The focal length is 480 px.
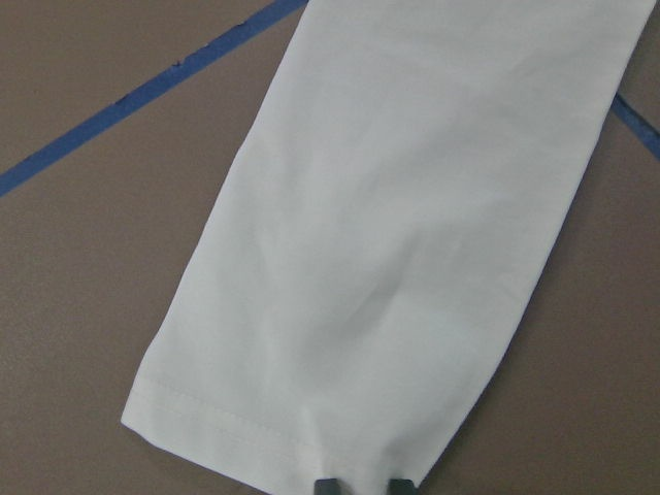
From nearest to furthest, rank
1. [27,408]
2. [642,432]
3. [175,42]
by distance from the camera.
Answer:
[642,432]
[27,408]
[175,42]

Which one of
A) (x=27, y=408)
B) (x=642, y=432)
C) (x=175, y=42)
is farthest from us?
(x=175, y=42)

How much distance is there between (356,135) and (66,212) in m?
0.123

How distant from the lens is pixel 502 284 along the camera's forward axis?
0.169 metres

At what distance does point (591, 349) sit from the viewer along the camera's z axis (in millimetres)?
160

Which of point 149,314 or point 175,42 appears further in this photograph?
point 175,42

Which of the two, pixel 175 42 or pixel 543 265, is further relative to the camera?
pixel 175 42

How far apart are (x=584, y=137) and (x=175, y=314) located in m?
0.166

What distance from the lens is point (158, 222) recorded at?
191mm

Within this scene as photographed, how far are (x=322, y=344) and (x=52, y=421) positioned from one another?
0.105 meters

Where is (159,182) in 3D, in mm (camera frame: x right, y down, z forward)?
(-70, -28, 195)

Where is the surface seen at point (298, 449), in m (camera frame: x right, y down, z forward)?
(-0.011, 0.068, 0.165)

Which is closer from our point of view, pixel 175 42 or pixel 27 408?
pixel 27 408

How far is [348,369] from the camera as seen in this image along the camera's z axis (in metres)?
0.168

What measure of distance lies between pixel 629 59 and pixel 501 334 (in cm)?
11.7

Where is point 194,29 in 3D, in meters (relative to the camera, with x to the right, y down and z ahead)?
(-0.060, -0.097, 0.210)

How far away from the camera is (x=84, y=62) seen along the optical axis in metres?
0.214

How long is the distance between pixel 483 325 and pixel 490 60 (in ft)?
0.343

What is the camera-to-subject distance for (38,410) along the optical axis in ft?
0.586

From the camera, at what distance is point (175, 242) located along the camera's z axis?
7.39 inches

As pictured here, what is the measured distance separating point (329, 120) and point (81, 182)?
0.347 feet

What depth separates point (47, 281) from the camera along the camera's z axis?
19.1 cm

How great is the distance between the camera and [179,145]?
0.649 ft
